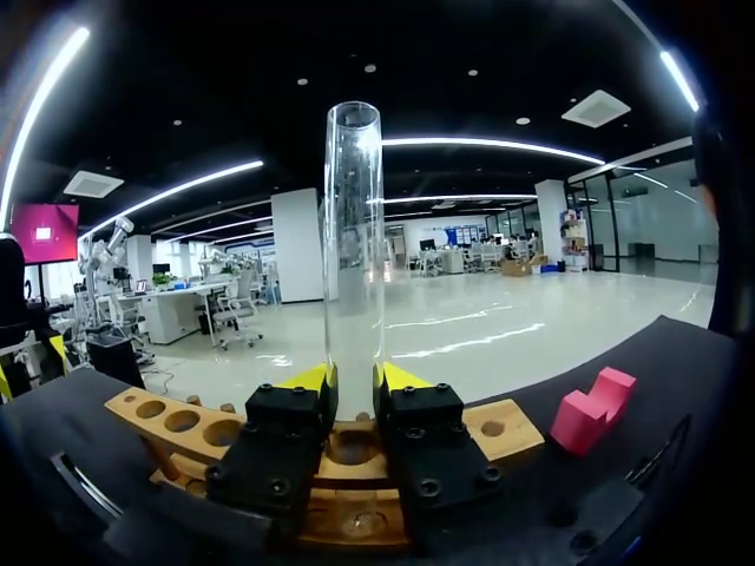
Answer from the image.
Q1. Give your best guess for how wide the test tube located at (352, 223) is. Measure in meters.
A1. 0.022

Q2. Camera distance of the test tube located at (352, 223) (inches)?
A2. 3.5

